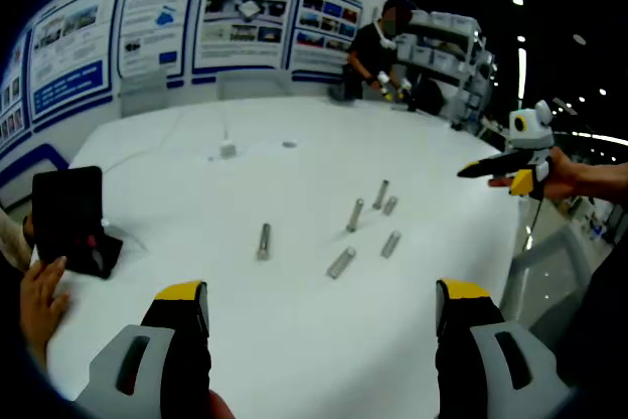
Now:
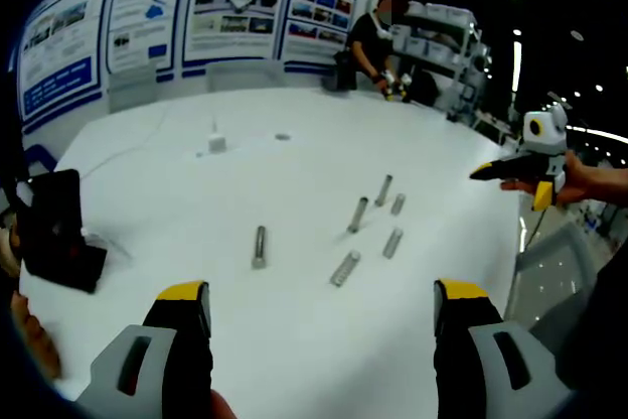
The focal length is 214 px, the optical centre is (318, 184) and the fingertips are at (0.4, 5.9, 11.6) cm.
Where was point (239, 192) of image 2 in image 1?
[246, 194]
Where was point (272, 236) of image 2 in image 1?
[276, 232]
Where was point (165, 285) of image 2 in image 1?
[165, 284]
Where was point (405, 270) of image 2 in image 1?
[400, 267]
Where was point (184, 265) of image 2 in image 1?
[194, 258]
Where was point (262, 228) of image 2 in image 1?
[266, 225]
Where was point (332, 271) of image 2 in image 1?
[329, 264]
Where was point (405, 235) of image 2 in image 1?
[403, 236]
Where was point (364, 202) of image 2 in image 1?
[360, 204]
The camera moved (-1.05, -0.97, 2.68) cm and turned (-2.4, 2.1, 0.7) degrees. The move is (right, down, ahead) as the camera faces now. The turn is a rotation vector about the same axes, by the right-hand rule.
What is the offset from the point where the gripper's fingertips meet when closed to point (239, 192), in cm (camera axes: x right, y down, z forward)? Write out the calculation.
Match in image 1: (246, 194)
Lens distortion: small
Without the rotation = (246, 194) rotated by (2.4, -2.1, -0.7) degrees = (237, 186)
Shift in y = 186 - 192 = -6 px, too small to triangulate
Estimated depth ≈ 32.9 cm
Right of the camera ≈ -12.8 cm
Down from the camera ≈ 1.4 cm
Offset = (right, down, depth) - fingertips = (-12.8, 1.4, 32.9) - (0.4, 5.9, 11.6) = (-13.2, -4.5, 21.3) cm
Between the fingers? no
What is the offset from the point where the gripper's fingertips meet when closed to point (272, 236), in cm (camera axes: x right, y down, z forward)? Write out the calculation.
Match in image 1: (276, 232)
Lens distortion: small
Without the rotation = (276, 232) rotated by (2.4, -2.1, -0.7) degrees = (269, 224)
Shift in y = 224 - 236 = -12 px
Pixels from centre = 224 - 184 = 40 px
Depth = (focal length * move down - pixels from centre * move ahead) / shift = (214 * (-0.97) - 40 * 2.68) / (-12) = (-207.58 - 107.2) / (-12) = -314.78 / (-12) = 26.2 cm
Right of the camera ≈ -5.8 cm
Down from the camera ≈ 6.6 cm
Offset = (right, down, depth) - fingertips = (-5.8, 6.6, 26.2) - (0.4, 5.9, 11.6) = (-6.2, 0.7, 14.6) cm
Between the fingers? no
